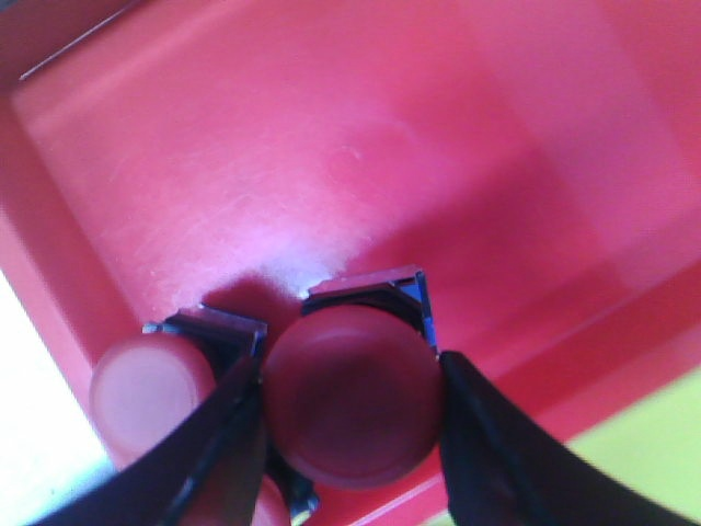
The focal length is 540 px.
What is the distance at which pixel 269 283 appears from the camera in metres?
0.232

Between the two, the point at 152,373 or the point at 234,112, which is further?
the point at 234,112

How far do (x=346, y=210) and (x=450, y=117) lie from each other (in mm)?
58

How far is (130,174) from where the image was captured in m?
0.235

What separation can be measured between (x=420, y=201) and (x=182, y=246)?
10.4cm

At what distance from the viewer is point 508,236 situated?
22.4cm

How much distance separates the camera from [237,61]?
0.757 ft

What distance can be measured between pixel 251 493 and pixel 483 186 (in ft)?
0.536

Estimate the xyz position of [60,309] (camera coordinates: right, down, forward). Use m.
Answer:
(-0.111, 0.023, 0.210)

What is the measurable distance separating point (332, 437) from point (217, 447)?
3.3 centimetres

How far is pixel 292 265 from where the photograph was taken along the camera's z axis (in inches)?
9.09

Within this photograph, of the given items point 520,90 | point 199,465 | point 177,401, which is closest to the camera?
point 199,465

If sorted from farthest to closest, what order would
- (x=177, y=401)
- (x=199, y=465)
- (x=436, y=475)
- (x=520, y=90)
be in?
(x=520, y=90) > (x=436, y=475) > (x=177, y=401) > (x=199, y=465)

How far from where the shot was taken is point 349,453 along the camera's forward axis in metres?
0.107

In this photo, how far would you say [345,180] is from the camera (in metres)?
0.228

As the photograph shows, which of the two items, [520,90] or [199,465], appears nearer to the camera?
[199,465]

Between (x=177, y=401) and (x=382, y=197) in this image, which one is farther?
(x=382, y=197)

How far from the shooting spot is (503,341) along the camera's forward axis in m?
0.225

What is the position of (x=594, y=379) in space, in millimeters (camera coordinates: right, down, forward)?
(90, 47, 198)

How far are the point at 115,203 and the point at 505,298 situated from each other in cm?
17.2

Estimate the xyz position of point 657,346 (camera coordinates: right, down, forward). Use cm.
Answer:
(11.1, 3.5, 19.5)

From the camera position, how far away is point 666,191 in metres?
0.218

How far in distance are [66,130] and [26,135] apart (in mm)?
17
